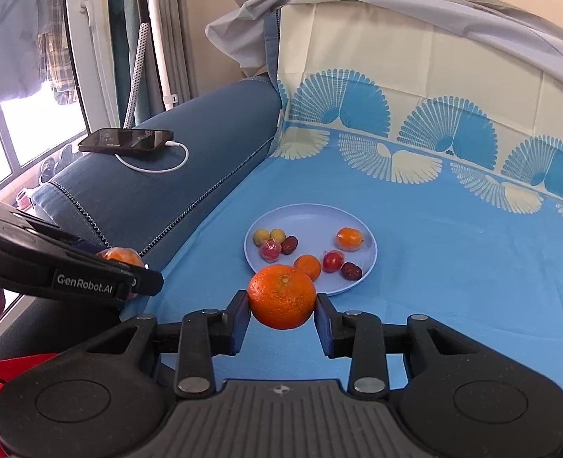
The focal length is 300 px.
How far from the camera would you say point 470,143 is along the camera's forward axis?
0.62 meters

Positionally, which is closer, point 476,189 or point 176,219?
point 176,219

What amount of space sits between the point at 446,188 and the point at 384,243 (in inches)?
10.30

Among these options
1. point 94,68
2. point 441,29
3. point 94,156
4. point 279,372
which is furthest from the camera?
point 94,68

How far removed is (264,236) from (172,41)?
89.5 centimetres

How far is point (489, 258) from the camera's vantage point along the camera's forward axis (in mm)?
424

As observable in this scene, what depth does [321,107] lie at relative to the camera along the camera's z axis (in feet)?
2.38

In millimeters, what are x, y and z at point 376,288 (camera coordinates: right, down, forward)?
(134, 83, 400)

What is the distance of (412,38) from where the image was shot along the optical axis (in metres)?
0.57

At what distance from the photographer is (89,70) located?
2.795ft

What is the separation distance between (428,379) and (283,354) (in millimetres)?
295

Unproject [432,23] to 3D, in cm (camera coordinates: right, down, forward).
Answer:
(36.3, -49.5, 51.9)

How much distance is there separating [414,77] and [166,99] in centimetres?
74.4

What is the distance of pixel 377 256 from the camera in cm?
44.9

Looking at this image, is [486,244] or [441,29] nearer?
[486,244]

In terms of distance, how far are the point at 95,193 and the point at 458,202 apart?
662 millimetres

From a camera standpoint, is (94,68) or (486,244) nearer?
(486,244)

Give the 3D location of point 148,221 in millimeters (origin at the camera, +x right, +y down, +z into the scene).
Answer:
(-191, -11, 395)

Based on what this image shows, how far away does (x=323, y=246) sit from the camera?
0.46 metres

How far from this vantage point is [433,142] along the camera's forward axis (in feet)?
2.18

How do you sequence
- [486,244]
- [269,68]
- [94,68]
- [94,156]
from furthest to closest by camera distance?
1. [94,68]
2. [269,68]
3. [486,244]
4. [94,156]

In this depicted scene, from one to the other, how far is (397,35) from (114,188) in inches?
27.48

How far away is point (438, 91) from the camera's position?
604mm
